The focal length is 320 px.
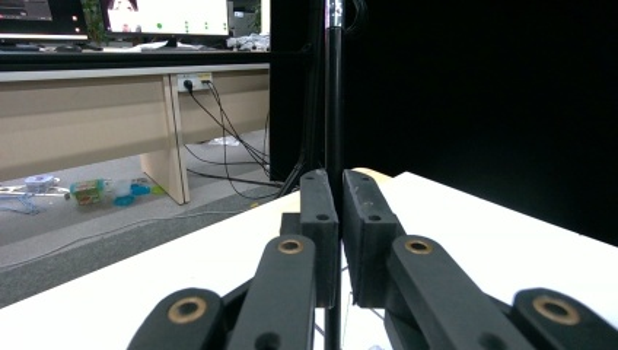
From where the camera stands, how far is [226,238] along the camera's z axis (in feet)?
1.307

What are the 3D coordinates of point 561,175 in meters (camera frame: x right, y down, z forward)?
(0.704, 0.003, 0.864)

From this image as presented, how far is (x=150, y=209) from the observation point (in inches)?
64.89

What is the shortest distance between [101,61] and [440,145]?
1.053m

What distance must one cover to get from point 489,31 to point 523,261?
2.646 feet

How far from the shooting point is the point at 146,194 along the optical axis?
1.792 metres

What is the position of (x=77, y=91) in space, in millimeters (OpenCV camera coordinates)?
(-876, -319, 1195)

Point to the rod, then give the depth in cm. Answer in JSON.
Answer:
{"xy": [333, 86], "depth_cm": 11.1}

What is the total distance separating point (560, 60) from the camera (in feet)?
2.651

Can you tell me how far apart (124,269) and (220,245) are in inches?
4.09

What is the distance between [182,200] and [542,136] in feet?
5.204

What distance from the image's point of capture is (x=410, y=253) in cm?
6.9

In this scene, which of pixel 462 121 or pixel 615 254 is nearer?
pixel 615 254

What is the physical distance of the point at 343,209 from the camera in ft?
0.353

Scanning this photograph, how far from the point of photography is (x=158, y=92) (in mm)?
1394

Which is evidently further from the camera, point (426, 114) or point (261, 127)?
point (261, 127)

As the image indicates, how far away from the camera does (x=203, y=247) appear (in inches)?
14.93

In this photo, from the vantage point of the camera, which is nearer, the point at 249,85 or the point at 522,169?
the point at 522,169
